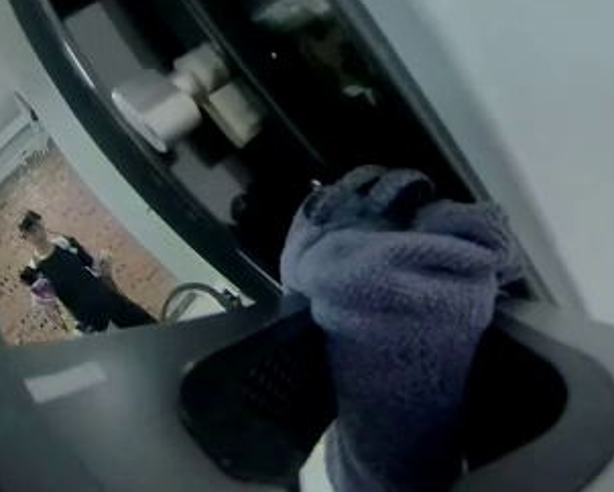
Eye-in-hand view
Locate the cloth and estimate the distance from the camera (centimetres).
(393, 322), 8.2 cm

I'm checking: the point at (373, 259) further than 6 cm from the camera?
Yes.

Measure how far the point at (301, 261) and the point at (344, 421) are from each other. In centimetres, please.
Roughly 5.5 cm.

